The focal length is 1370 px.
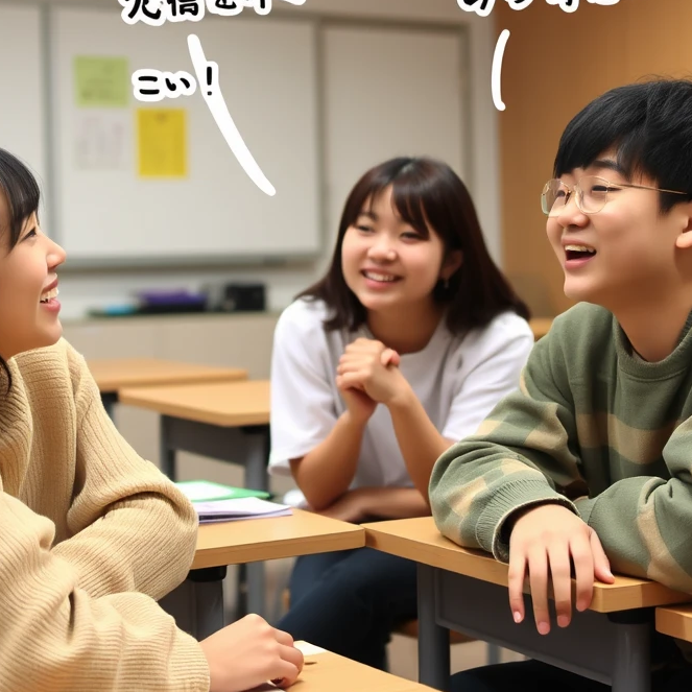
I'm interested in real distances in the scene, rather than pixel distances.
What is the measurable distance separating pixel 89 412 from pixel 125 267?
421 cm

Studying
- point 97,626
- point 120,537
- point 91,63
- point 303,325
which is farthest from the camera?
point 91,63

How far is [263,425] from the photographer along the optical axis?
3.25 metres

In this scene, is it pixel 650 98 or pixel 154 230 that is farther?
pixel 154 230

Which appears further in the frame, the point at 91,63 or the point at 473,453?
the point at 91,63

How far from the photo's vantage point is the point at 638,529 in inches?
61.1

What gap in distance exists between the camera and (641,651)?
5.11 feet

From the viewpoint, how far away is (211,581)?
71.7 inches

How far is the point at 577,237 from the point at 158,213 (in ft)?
13.9

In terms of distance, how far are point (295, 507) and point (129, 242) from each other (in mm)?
3595

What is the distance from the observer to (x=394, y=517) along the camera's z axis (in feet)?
8.13

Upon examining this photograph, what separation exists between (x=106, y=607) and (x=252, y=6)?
502 cm

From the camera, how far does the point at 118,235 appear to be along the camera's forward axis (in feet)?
18.7

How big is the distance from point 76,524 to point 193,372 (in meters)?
2.83

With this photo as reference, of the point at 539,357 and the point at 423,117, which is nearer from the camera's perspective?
the point at 539,357

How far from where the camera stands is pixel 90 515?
1.59 metres

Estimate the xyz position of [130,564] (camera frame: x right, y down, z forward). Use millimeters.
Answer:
(-233, 236, 1489)

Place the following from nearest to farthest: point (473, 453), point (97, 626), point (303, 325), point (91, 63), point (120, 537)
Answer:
1. point (97, 626)
2. point (120, 537)
3. point (473, 453)
4. point (303, 325)
5. point (91, 63)

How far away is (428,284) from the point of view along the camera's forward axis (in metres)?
2.60

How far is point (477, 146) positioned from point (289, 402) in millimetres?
4280

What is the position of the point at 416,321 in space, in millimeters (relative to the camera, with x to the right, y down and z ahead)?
(139, -47, 2691)

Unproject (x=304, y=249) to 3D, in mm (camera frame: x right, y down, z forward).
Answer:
(-188, -434, 6163)

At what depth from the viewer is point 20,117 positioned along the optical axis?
550 cm
